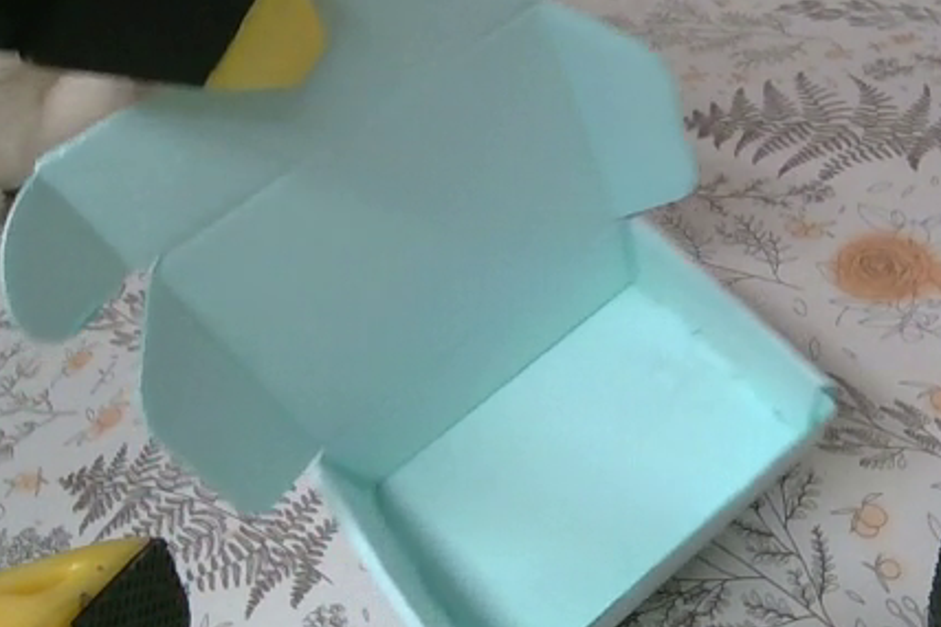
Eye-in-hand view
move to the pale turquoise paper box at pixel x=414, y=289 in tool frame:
4.7 cm to the left, 7.0 cm down, 19.8 cm forward
